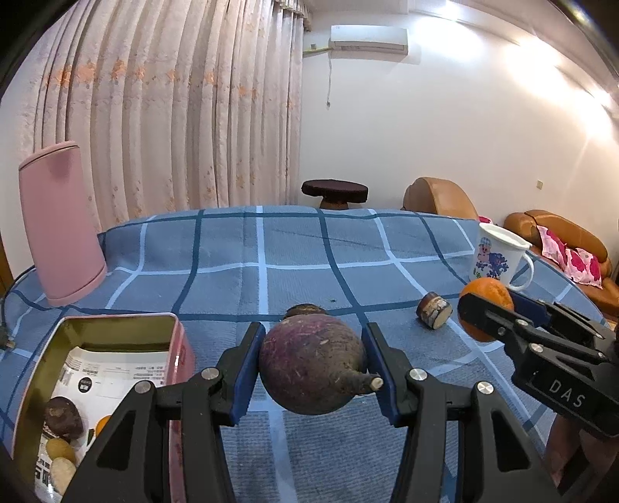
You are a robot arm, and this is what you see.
- Are the camera and the short stem at pixel (362, 383) separated by more than 1 inch? (yes/no)
= Yes.
- For this photo, is the open pink tin at pixel (116, 329) or the spot at (257, 351) closer to the camera?
= spot at (257, 351)
- how far away is the spot at (284, 136) from the camera in this shot
(Unit: inches) Digits only.
= 79.6
- Which object, the spot at (315, 248) or the spot at (246, 199), has more distance to the camera?
= spot at (246, 199)
- Give me the depth of the spot at (247, 284). (Unit: inches) Digits only.
= 11.6
